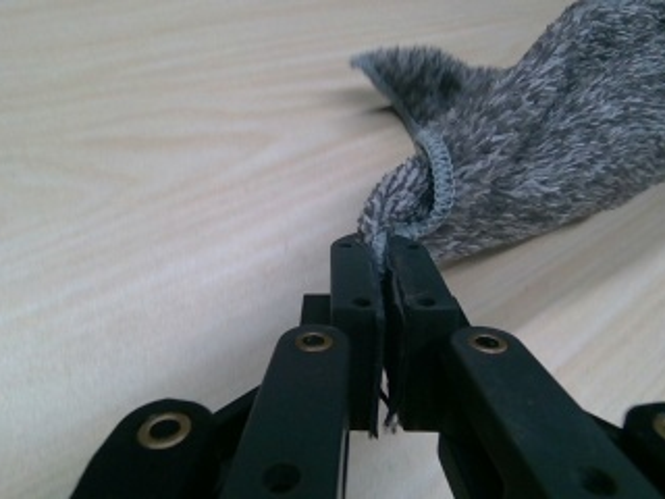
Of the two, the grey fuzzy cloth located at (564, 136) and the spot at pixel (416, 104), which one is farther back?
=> Depth comparison of the grey fuzzy cloth located at (564, 136) and the spot at pixel (416, 104): the farther is the spot at pixel (416, 104).
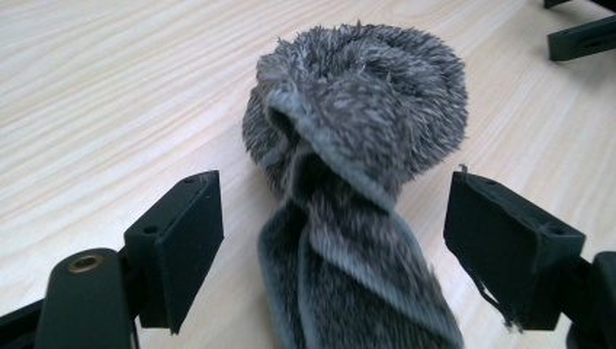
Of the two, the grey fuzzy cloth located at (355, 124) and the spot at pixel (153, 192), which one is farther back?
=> Depth comparison of the grey fuzzy cloth located at (355, 124) and the spot at pixel (153, 192): the farther is the spot at pixel (153, 192).
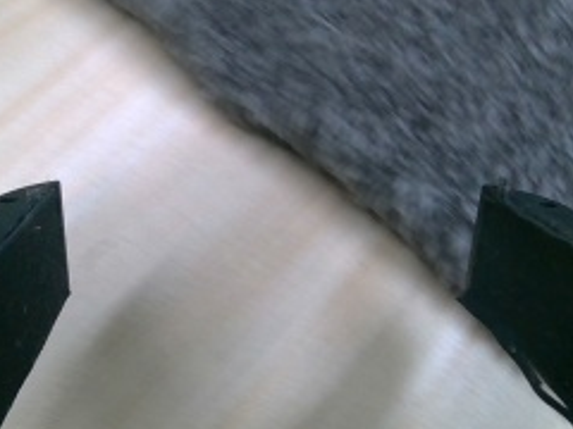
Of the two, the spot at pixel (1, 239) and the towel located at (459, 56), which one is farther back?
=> Depth comparison of the spot at pixel (1, 239) and the towel located at (459, 56): the farther is the towel located at (459, 56).
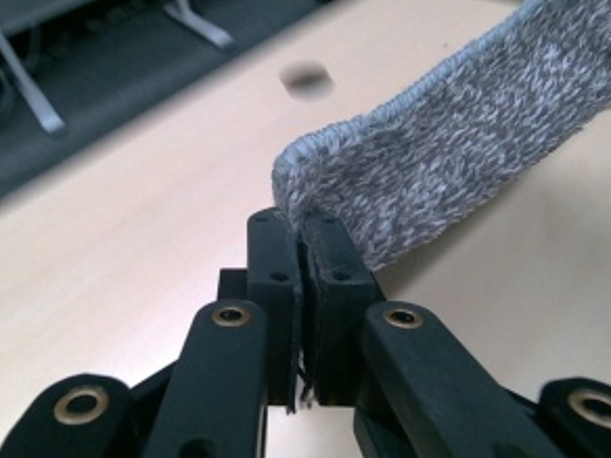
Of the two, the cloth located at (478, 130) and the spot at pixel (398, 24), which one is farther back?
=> Depth comparison of the cloth located at (478, 130) and the spot at pixel (398, 24): the farther is the spot at pixel (398, 24).
